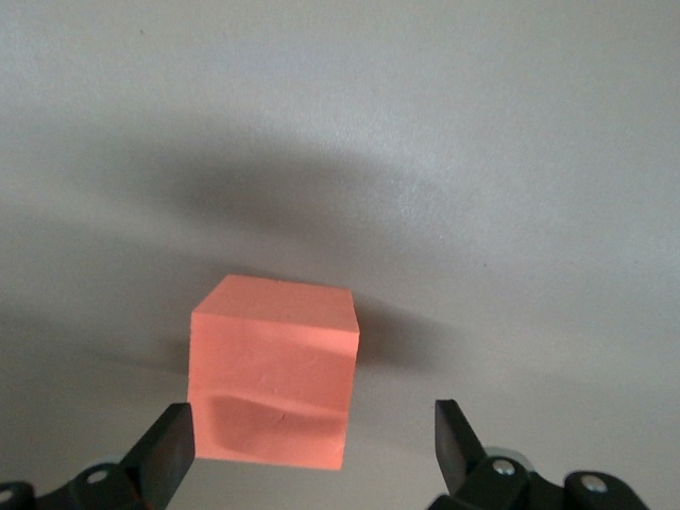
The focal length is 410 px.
What would you say the width of the orange block is?
1. 2.8 cm 2. 6.1 cm
2.
